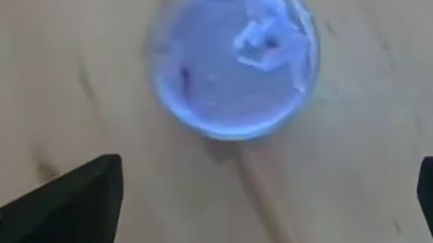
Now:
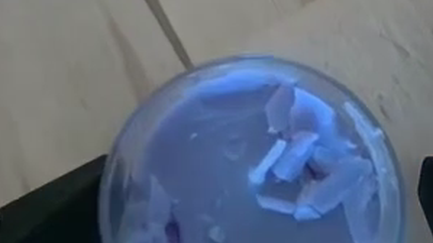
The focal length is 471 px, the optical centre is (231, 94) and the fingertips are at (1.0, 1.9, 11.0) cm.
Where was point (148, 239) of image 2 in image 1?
[171, 77]
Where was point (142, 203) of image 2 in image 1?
[166, 56]
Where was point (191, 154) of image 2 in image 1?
[198, 28]
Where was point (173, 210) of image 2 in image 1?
[185, 63]
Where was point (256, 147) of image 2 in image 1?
[238, 26]
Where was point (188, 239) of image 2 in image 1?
[195, 80]
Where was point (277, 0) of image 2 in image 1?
out of view
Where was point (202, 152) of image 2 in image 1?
[204, 27]
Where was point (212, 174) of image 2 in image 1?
[210, 41]
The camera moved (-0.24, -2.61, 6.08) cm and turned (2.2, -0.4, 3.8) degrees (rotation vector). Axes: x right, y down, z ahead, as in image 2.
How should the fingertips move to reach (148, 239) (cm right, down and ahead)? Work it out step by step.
In image 1: (171, 77)
Lens distortion: small
Without the rotation = (171, 77) rotated by (-2.2, 0.4, -3.8) degrees = (174, 99)
Disparity in y = 99 - 239 = -140 px
Pixels from centre = 99 - 94 = 5 px
Depth = (focal length × move down - pixels from centre × move ahead) / disparity = (471 × (-2.61) - 5 × 6.08) / (-140) = (-1229.31 - 30.4) / (-140) = -1259.71 / (-140) = 9.0 cm
Right of the camera = (x - centre x) × depth / focal length = (148 - 231) × 9.0 / 471 = -1.6 cm
Down from the camera = (y - centre y) × depth / focal length = (239 - 94) × 9.0 / 471 = 2.8 cm
Offset = (right, down, depth) - fingertips = (-1.6, 2.8, 9.0) - (1.0, 1.9, 11.0) = (-2.6, 0.9, -2.0) cm
Between the fingers? maybe
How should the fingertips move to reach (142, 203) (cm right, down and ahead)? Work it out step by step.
In image 1: (166, 56)
Lens distortion: small
Without the rotation = (166, 56) rotated by (-2.2, 0.4, -3.8) degrees = (168, 78)
Disparity in y = 78 - 203 = -125 px
Pixels from centre = 78 - 94 = -16 px
Depth = (focal length × move down - pixels from centre × move ahead) / disparity = (471 × (-2.61) - (-16) × 6.08) / (-125) = (-1229.31 - (-97.28)) / (-125) = -1132.03 / (-125) = 9.1 cm
Right of the camera = (x - centre x) × depth / focal length = (142 - 231) × 9.1 / 471 = -1.7 cm
Down from the camera = (y - centre y) × depth / focal length = (203 - 94) × 9.1 / 471 = 2.1 cm
Offset = (right, down, depth) - fingertips = (-1.7, 2.1, 9.1) - (1.0, 1.9, 11.0) = (-2.7, 0.2, -1.9) cm
Between the fingers? maybe
